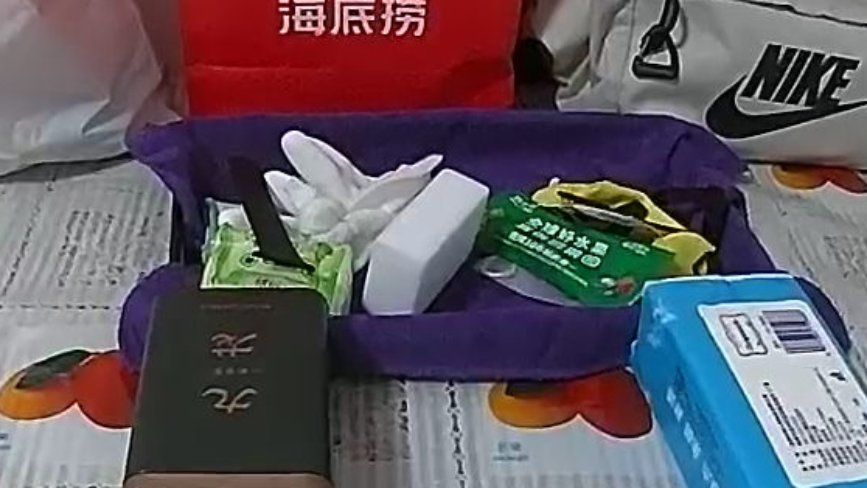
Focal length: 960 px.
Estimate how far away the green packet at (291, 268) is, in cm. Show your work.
Physical size ≈ 7.8 cm
Edge pixels: (204, 250), (351, 281)
Size in pixels = √((351 − 204)² + (281 − 250)²) = 150 px
Distance from the camera = focal length × physical size ÷ size in pixels = 960 × 7.8 ÷ 150 = 49.9 cm
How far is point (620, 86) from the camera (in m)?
0.64
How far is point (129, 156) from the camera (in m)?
0.63
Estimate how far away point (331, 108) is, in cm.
64.4
